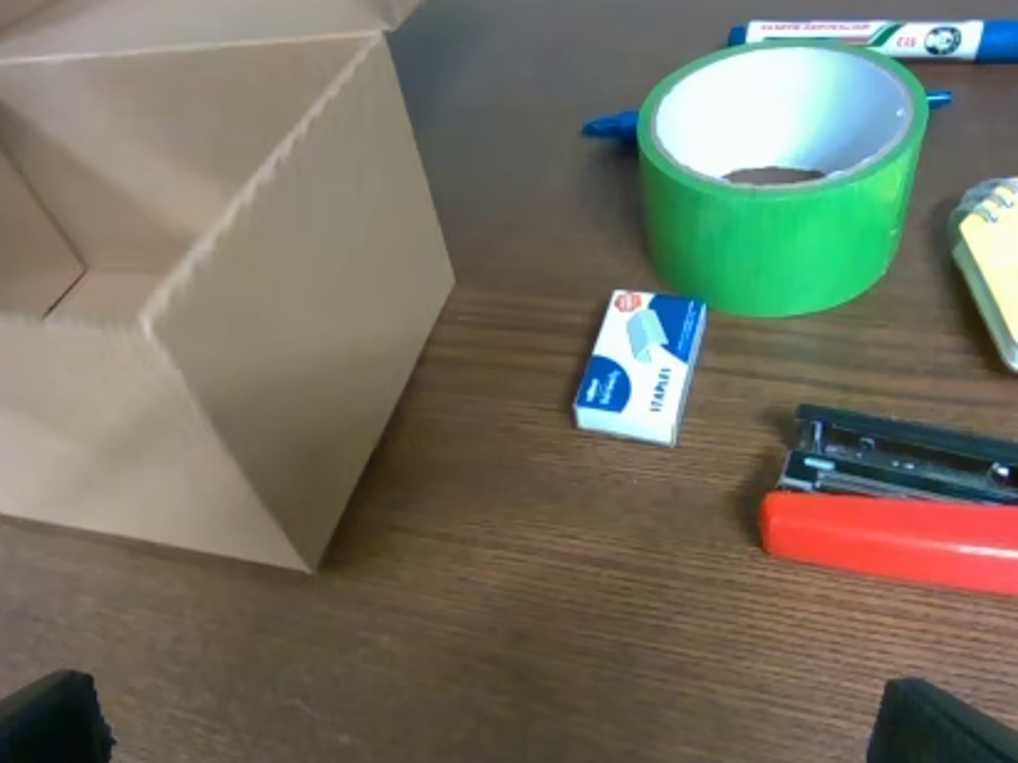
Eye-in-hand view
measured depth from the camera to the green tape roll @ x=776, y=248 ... 25 cm
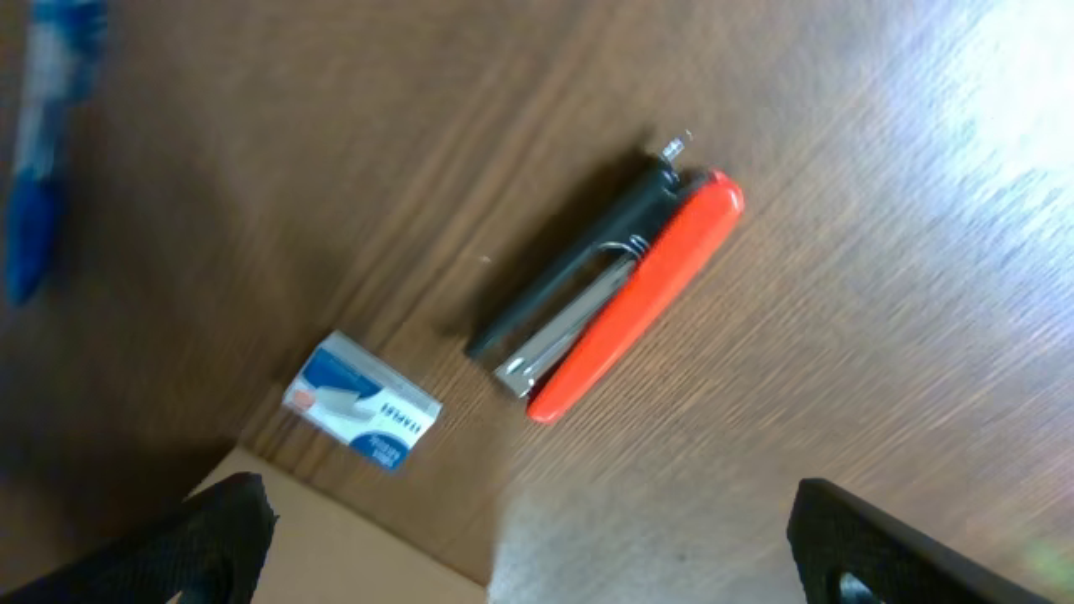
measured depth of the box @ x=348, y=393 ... 21 cm
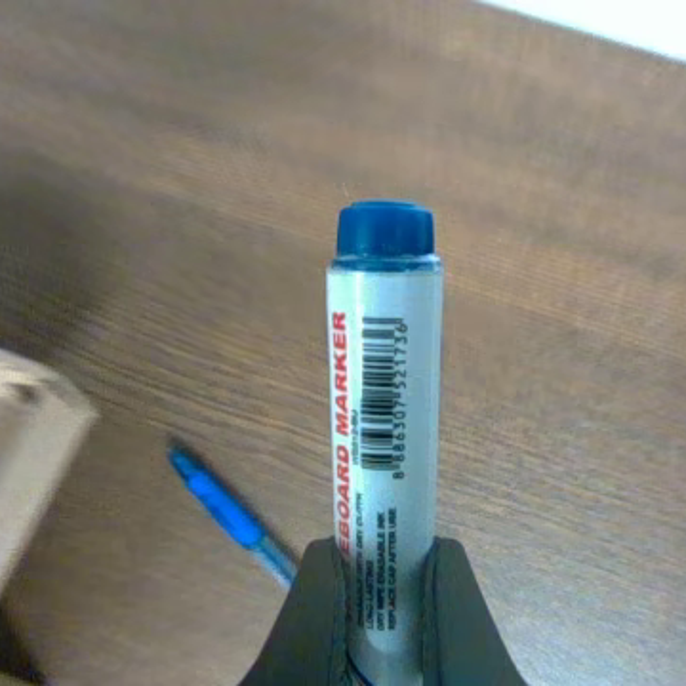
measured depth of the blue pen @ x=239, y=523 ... 28 cm
